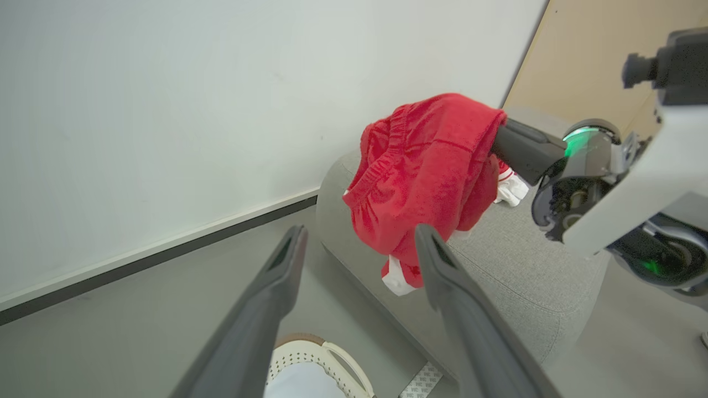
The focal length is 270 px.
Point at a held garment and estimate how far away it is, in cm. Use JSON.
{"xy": [425, 171], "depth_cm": 20.4}
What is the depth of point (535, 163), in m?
0.19
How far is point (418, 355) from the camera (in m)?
0.63
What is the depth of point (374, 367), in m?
0.59
